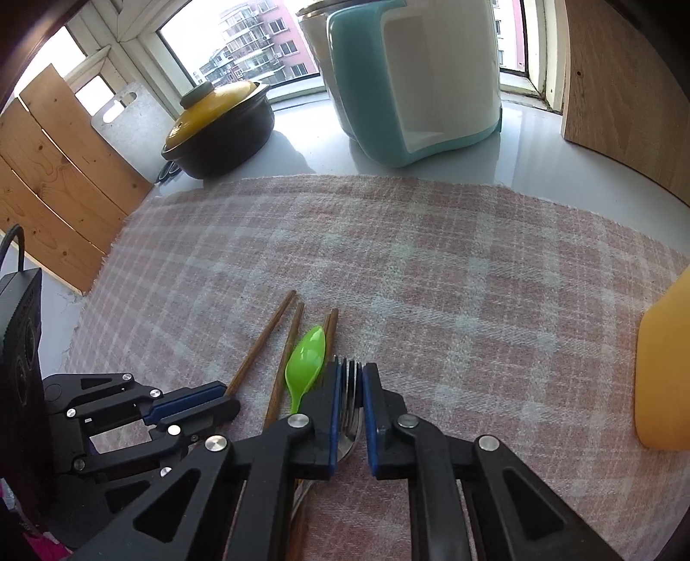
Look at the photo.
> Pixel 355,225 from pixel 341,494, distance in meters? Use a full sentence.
Between pixel 355,225 and pixel 341,494, the distance is 0.171 m.
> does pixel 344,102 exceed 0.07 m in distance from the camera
yes
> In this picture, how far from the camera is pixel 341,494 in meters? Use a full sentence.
Pixel 341,494 appears at a camera distance of 0.112 m.
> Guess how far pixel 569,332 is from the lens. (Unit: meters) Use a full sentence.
From the lens, pixel 569,332 is about 0.109 m away.
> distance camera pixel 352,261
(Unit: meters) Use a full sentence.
The photo places pixel 352,261 at a depth of 0.171 m.
